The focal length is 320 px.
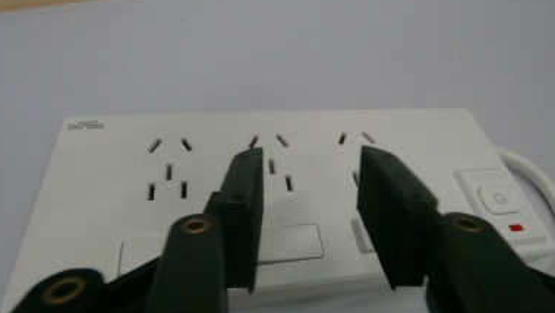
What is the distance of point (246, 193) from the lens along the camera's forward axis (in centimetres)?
7.5

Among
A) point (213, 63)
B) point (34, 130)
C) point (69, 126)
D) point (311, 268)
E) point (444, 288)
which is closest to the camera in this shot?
point (444, 288)

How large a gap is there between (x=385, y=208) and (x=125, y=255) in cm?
8.8

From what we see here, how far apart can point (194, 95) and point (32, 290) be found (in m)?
0.150

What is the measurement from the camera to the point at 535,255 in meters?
0.133

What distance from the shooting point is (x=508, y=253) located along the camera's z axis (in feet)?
0.201

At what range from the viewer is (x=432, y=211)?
0.072 m

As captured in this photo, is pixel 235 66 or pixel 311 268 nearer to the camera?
pixel 311 268

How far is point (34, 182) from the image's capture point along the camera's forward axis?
149 millimetres

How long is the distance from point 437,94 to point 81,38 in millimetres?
249

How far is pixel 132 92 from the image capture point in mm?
190

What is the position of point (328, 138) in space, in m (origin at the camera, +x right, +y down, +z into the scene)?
(0.025, -0.009, 0.154)

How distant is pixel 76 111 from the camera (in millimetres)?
176

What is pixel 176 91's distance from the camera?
19.4 centimetres

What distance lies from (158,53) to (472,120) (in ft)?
0.653

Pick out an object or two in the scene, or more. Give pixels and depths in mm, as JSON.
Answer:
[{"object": "power button", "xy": [498, 198], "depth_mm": 143}, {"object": "red light", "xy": [516, 227], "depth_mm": 135}, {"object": "strip", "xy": [116, 171], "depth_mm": 130}]

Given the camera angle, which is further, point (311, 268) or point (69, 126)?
point (69, 126)

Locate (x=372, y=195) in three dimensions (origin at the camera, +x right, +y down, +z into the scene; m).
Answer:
(0.027, 0.011, 0.091)
